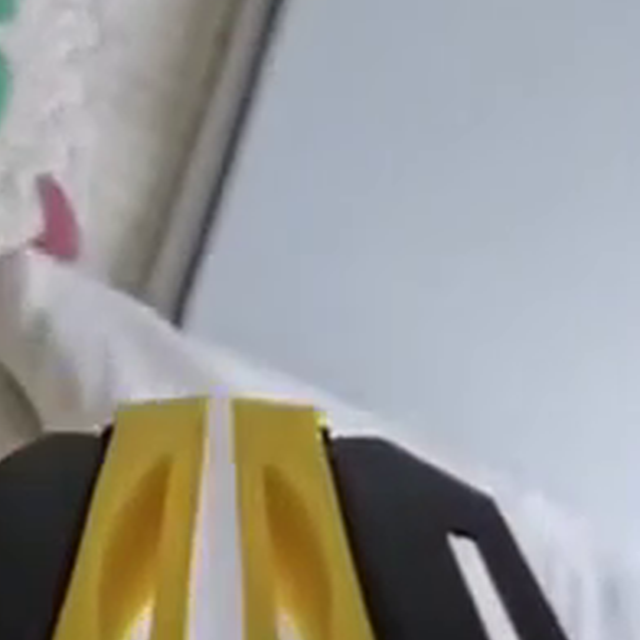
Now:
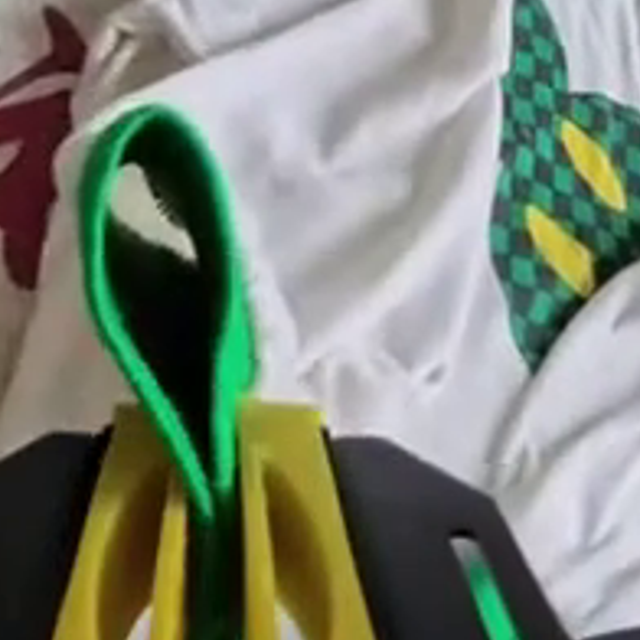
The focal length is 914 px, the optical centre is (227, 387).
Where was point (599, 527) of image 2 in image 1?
out of view
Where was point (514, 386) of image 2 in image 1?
out of view
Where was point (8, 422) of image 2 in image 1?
out of view
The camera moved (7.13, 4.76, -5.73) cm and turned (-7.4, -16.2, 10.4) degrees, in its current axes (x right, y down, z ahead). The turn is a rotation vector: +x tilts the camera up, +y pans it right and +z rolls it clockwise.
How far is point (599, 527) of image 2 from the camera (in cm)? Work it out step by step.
Same point in image 1: out of view, so can't triangulate
Depth by eye ≈ 36.9 cm
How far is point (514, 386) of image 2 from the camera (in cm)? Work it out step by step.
Same point in image 1: out of view, so can't triangulate
Depth by eye ≈ 35.9 cm
